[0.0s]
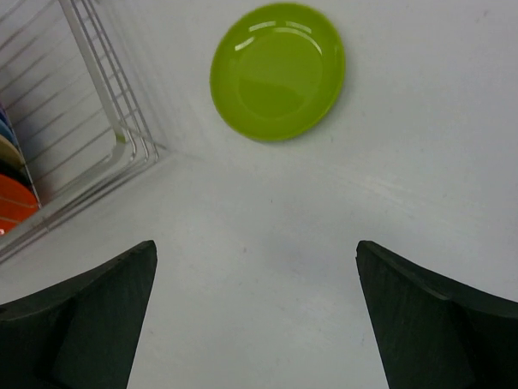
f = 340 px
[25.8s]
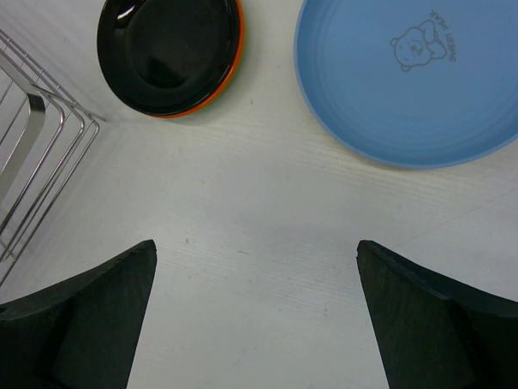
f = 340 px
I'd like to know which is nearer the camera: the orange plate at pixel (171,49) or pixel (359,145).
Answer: pixel (359,145)
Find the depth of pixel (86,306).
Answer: roughly 8.9cm
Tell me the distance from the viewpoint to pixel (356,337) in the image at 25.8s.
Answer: roughly 30.8cm
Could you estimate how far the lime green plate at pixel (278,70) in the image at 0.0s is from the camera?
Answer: roughly 36.9cm
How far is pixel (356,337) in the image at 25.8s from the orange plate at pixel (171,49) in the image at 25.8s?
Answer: roughly 32.5cm
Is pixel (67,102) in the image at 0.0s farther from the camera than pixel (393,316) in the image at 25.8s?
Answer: yes
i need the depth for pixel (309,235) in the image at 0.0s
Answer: roughly 36.0cm
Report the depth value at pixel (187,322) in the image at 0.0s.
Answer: roughly 40.3cm
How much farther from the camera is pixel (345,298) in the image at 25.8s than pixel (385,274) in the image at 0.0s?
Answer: 19.4cm
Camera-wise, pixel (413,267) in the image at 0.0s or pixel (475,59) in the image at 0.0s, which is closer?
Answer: pixel (413,267) in the image at 0.0s
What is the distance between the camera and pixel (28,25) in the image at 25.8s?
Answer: roughly 39.4cm
